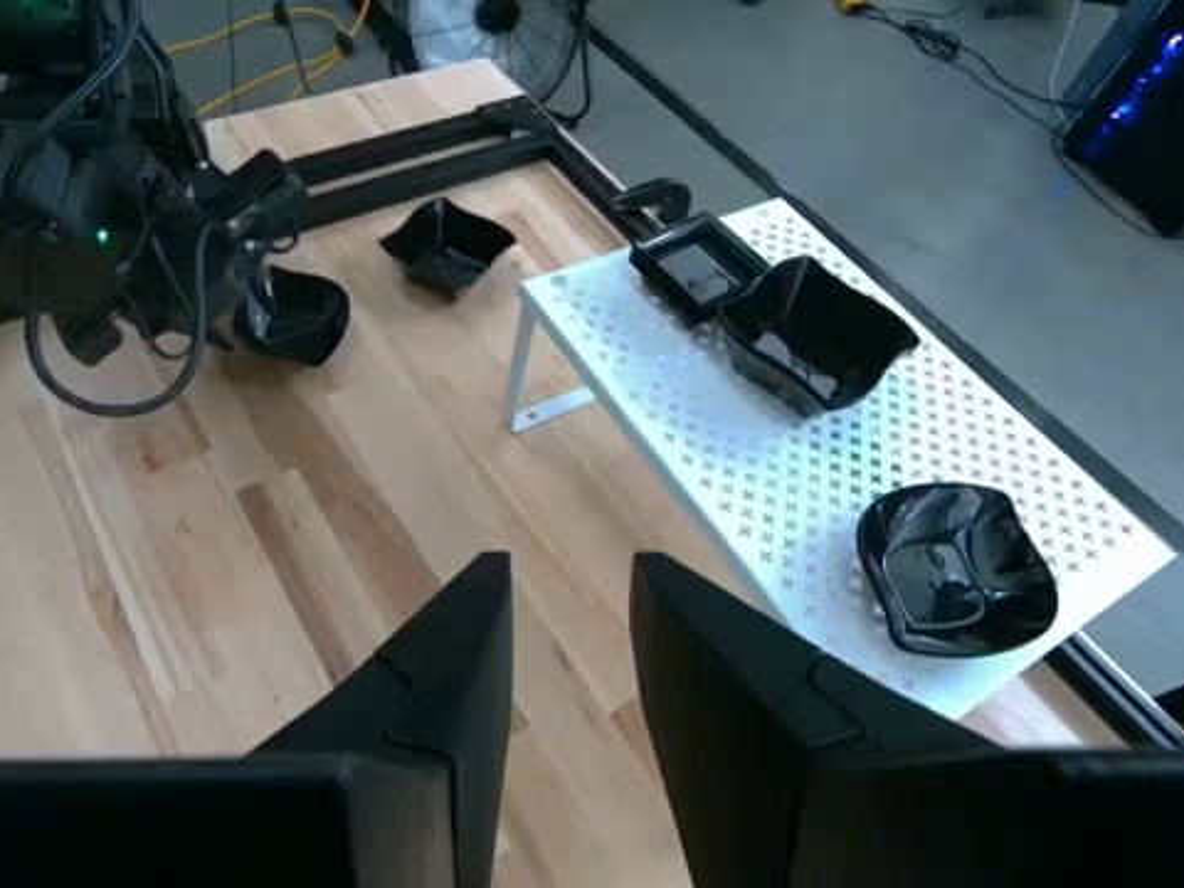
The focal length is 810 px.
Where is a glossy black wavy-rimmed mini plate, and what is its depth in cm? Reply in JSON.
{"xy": [953, 563], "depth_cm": 37.5}
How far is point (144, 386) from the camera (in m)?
0.588
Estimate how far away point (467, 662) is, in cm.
7.3
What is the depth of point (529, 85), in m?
2.231
